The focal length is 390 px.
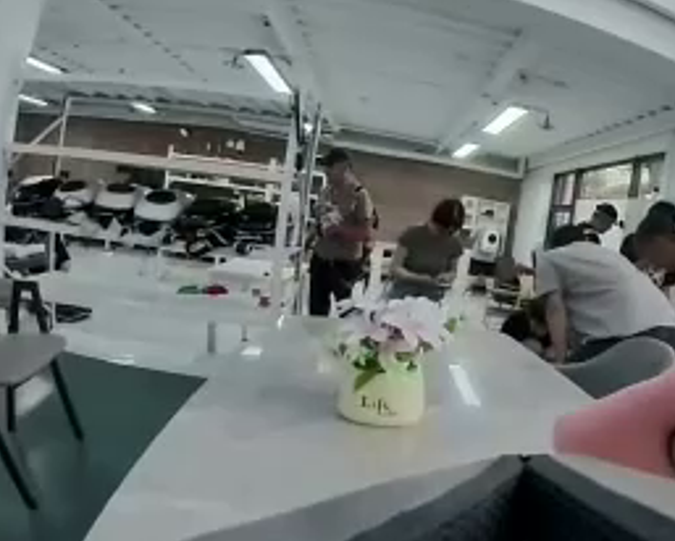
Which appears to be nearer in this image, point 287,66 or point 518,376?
point 518,376

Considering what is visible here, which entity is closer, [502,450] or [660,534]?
[660,534]

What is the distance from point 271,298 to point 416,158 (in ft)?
10.751

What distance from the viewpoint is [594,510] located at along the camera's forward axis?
0.064 m

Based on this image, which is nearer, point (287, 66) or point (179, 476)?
point (179, 476)

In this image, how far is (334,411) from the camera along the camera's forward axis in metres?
0.601

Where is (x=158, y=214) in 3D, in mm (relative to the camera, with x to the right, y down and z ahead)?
(-1014, -304, 2366)

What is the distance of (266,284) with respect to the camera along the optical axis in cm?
243.6

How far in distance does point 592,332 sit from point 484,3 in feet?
6.517

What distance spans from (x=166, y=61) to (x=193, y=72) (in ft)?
1.194

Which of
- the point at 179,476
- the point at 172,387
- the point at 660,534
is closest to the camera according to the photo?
the point at 660,534

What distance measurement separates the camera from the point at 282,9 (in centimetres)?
299.2

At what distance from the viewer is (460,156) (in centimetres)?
476.6

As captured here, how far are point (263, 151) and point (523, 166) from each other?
358.9cm

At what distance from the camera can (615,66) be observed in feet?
8.185

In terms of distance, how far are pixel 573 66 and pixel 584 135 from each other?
172.1 centimetres

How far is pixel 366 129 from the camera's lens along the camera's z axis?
17.157 ft

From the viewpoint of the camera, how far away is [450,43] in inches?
121.01

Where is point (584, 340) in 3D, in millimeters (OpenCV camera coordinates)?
(827, 256, 1175)

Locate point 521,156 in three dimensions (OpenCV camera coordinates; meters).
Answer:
(2.254, -1.507, 4.591)

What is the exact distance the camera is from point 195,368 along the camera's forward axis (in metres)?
2.614

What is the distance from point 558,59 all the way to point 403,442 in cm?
344.8

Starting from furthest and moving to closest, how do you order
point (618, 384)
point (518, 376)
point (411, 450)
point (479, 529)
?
point (618, 384), point (518, 376), point (411, 450), point (479, 529)
